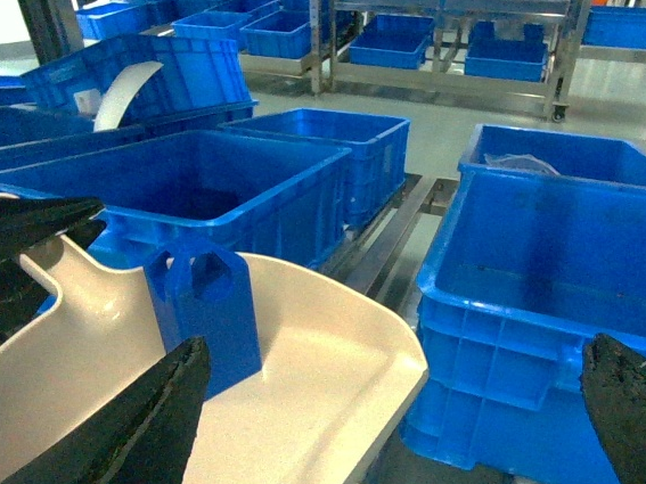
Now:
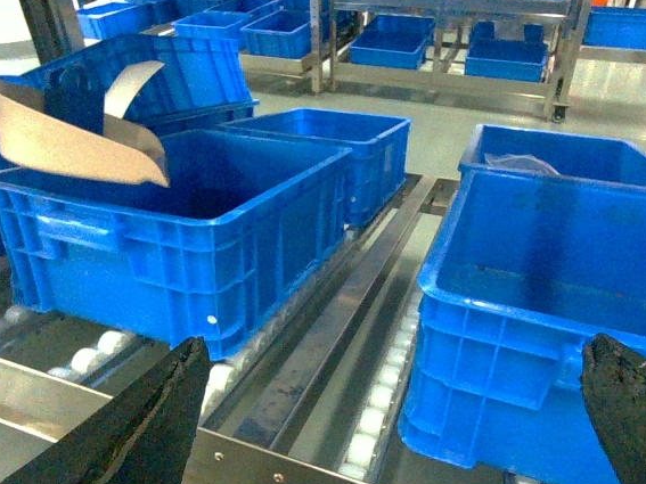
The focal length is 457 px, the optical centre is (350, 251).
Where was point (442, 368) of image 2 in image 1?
[441, 369]
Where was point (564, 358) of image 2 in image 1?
[563, 359]
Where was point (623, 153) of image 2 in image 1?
[623, 152]
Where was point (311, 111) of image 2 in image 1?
[311, 111]
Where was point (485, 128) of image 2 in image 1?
[485, 128]
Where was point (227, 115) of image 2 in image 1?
[226, 115]
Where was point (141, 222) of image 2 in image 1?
[140, 223]
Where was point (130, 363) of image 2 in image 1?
hidden
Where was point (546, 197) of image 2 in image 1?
[545, 197]
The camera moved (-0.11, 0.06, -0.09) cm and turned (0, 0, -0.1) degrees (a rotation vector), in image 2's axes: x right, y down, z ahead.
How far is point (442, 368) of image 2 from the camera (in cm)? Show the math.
Same point in image 1: (441, 369)
Lens distortion: small
Corrected for the turn = (441, 369) rotated by (0, 0, 0.1) degrees = (441, 369)
Parallax in x = 441 - 442 = -1 px, too small to triangulate
Depth by eye ≈ 36.6 cm
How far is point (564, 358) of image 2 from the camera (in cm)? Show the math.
Same point in image 1: (563, 359)
Lens distortion: small
Corrected for the turn = (563, 359) rotated by (0, 0, 0.1) degrees = (563, 359)
Parallax in x = 563 - 564 = -1 px, too small to triangulate
Depth by eye ≈ 31.5 cm
